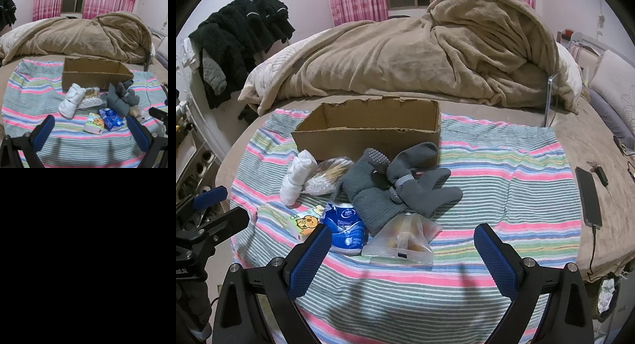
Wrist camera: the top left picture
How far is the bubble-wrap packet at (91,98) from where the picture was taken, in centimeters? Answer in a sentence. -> The estimated depth of the bubble-wrap packet at (91,98) from the camera is 24.1 centimeters.
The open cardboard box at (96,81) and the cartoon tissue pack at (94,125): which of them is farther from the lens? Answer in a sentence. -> Of the two, the open cardboard box at (96,81) and the cartoon tissue pack at (94,125), the farther is the open cardboard box.
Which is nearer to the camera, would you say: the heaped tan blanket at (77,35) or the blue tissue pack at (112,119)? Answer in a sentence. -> Out of the heaped tan blanket at (77,35) and the blue tissue pack at (112,119), closest to the camera is the blue tissue pack.
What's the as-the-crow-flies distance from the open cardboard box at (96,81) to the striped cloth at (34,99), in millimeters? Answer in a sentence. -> A string stretched from the open cardboard box at (96,81) to the striped cloth at (34,99) would measure 225 millimeters.
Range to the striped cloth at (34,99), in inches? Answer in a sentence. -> Along the camera's viewing axis, the striped cloth at (34,99) is 10.2 inches out.
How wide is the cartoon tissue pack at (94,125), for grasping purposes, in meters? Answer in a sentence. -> The width of the cartoon tissue pack at (94,125) is 0.044 meters.
